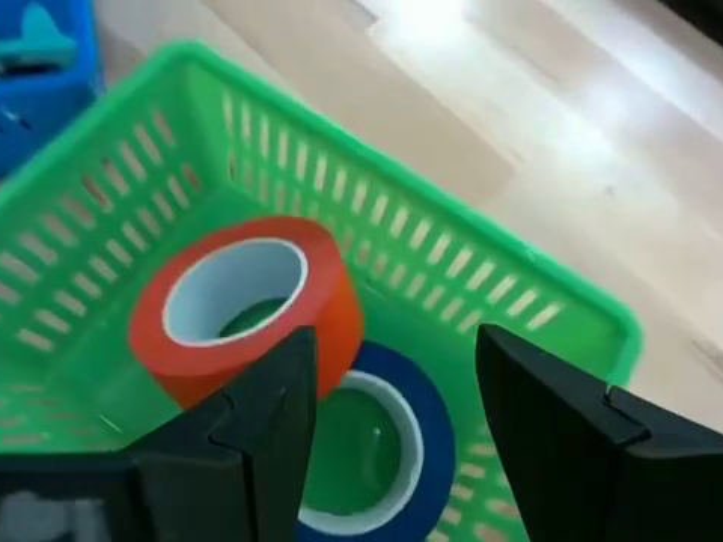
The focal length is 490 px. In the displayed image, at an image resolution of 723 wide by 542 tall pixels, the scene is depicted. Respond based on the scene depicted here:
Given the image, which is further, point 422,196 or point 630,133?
point 630,133

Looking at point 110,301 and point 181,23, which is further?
point 181,23

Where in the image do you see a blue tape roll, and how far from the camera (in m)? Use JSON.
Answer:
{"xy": [387, 437], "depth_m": 0.159}

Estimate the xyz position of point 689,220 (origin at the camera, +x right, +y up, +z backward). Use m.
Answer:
(0.138, 0.021, -0.205)

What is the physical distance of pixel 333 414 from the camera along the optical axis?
0.528 ft

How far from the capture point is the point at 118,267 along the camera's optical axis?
0.530 ft

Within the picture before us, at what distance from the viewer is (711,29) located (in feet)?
0.801

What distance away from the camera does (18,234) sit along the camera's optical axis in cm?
12.5

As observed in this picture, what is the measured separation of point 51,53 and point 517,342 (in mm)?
185

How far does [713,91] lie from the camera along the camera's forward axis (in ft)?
0.767

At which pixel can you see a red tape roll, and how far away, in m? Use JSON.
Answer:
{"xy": [244, 301], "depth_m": 0.155}

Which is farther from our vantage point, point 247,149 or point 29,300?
point 247,149

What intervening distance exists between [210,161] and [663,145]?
19.5 cm

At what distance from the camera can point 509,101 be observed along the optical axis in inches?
8.61

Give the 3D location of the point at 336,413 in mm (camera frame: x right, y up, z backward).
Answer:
(-8, -47, -161)

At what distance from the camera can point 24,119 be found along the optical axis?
0.145 m

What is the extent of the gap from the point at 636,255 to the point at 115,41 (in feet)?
0.773

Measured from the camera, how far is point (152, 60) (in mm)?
137

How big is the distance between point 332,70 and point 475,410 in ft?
0.503
